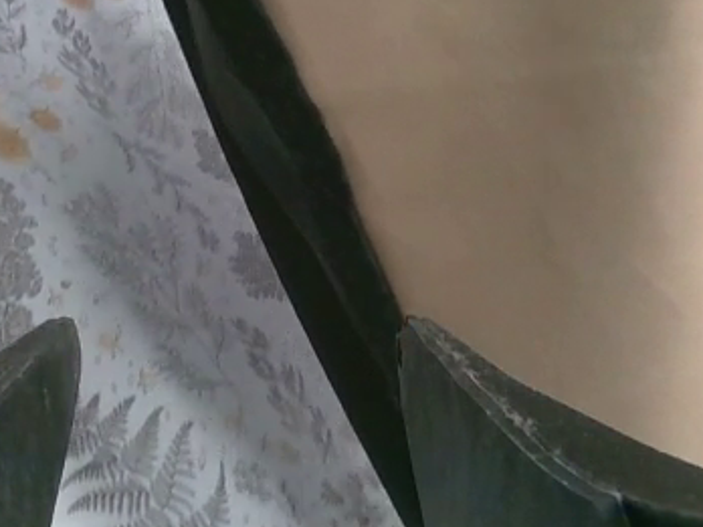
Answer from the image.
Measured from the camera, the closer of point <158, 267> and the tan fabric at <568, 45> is the tan fabric at <568, 45>.
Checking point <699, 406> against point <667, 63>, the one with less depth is point <667, 63>.
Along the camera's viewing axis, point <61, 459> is 13.1 cm out.
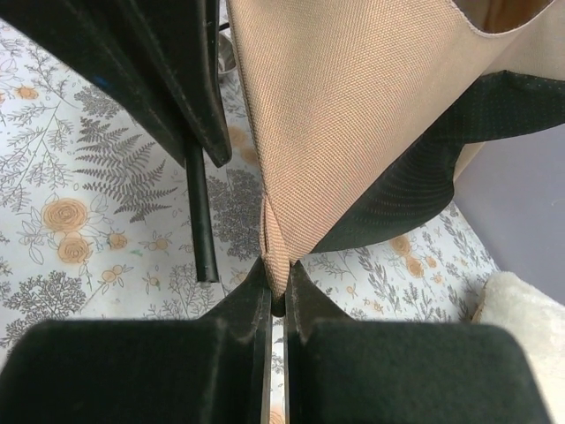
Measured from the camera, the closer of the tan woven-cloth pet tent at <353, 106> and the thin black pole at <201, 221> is the thin black pole.
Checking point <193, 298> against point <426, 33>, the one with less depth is point <426, 33>.
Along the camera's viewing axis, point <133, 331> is 3.4 cm out.
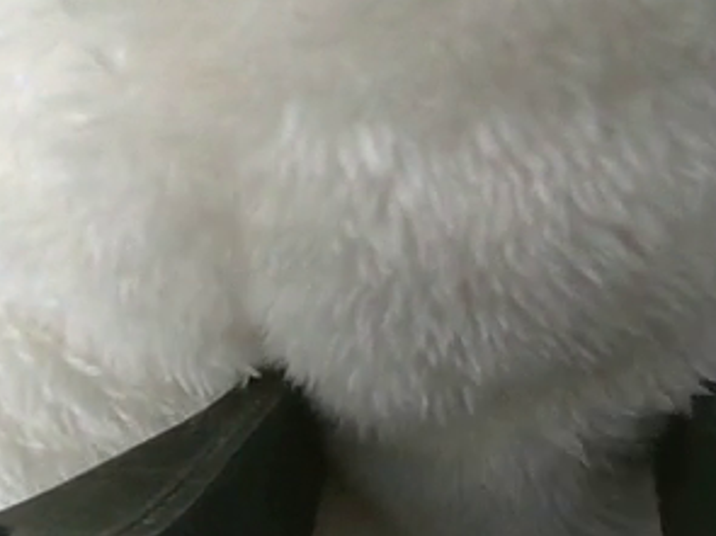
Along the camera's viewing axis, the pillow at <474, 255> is 13.2 cm out.
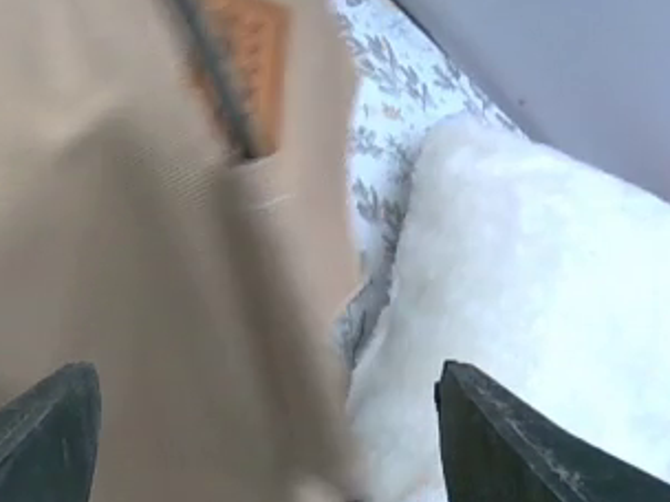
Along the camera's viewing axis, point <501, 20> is 60.1 cm out.
